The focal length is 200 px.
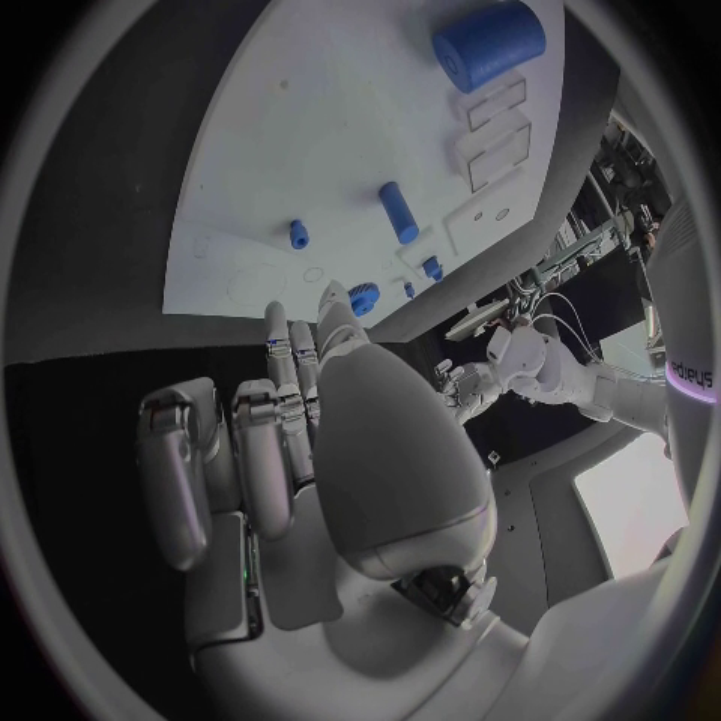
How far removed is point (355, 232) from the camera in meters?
0.18

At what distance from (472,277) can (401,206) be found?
40.5cm

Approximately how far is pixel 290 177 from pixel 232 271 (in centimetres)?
8.7

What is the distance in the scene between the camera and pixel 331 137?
0.09 meters

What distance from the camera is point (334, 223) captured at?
0.16 meters

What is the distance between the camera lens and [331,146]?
0.325 ft

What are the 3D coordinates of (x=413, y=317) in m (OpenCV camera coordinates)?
(0.165, -0.096, 0.552)

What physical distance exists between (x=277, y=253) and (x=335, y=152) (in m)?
0.09

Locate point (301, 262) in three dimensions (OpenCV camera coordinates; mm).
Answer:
(-54, -78, 186)

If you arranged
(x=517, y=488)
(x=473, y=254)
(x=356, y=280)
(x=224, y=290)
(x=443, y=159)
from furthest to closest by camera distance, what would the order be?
(x=517, y=488)
(x=473, y=254)
(x=356, y=280)
(x=224, y=290)
(x=443, y=159)

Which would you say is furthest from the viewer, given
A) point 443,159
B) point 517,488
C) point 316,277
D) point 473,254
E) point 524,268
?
point 517,488

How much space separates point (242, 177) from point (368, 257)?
0.16 m

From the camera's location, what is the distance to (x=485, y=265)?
0.39 meters

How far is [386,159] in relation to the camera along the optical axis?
0.393 ft

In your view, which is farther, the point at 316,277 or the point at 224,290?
the point at 316,277

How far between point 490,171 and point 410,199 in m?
0.08

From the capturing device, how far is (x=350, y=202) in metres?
0.15

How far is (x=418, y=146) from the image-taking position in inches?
4.51

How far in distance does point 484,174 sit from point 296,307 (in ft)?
0.79

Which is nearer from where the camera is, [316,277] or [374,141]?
[374,141]

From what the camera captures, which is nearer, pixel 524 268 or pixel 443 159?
pixel 443 159

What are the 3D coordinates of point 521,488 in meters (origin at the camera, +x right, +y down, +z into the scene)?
(2.036, 1.264, 1.773)

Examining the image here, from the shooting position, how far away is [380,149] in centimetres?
11.1
